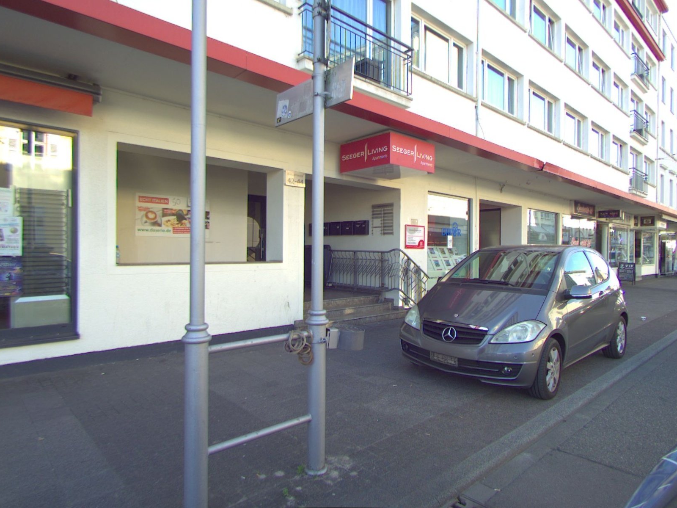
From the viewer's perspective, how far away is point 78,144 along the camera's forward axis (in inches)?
196

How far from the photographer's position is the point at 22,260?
473cm

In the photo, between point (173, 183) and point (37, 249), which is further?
point (173, 183)

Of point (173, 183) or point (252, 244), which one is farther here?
point (252, 244)

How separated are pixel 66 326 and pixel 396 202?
251 inches

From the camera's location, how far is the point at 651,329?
8084 mm

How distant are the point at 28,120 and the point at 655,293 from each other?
18169 millimetres

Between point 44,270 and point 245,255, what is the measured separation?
4.11 metres

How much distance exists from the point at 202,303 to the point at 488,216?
14.0 m

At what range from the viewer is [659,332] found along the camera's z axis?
7.84 m

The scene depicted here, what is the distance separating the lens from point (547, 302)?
4425 millimetres

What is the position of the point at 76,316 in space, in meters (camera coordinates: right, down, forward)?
(-3.15, 0.72, 5.05)

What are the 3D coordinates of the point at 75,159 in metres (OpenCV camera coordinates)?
(-3.13, -1.08, 4.98)

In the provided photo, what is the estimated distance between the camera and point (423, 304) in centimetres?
516

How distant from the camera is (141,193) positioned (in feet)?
24.2

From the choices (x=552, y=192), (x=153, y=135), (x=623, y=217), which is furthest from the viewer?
(x=623, y=217)

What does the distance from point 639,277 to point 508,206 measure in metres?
11.0

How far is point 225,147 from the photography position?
6.25 meters

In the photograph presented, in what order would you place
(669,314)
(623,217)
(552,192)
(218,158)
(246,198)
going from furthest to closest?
(623,217), (552,192), (669,314), (246,198), (218,158)

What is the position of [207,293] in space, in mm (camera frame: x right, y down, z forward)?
(-1898, 551, 6116)

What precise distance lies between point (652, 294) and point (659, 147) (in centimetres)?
1546

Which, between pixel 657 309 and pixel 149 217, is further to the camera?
pixel 657 309

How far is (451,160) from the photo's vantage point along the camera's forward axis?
9.41 metres
